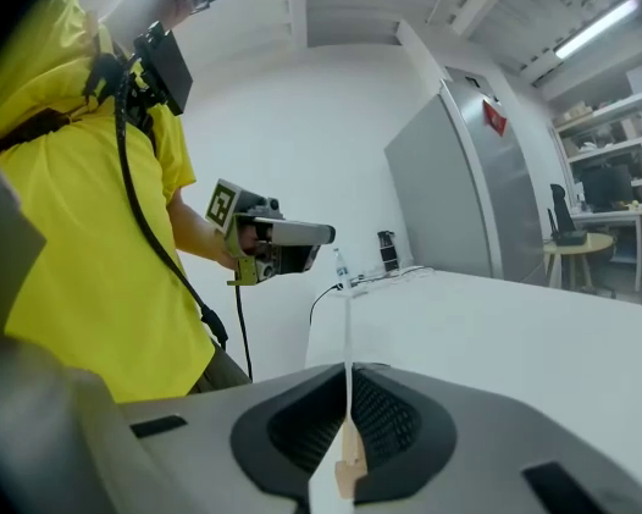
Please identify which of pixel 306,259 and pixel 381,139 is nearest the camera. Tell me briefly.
Pixel 306,259 is closer to the camera.
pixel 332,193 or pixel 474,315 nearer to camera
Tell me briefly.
Should be pixel 474,315.
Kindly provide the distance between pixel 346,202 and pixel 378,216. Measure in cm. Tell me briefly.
22.0 cm or so.
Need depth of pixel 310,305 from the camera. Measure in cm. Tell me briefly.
Roughly 110.4 cm from the viewpoint.
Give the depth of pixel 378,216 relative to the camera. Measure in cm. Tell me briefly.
108.5 cm or so.
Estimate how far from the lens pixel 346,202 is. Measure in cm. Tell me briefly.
Depth: 109.5 cm.
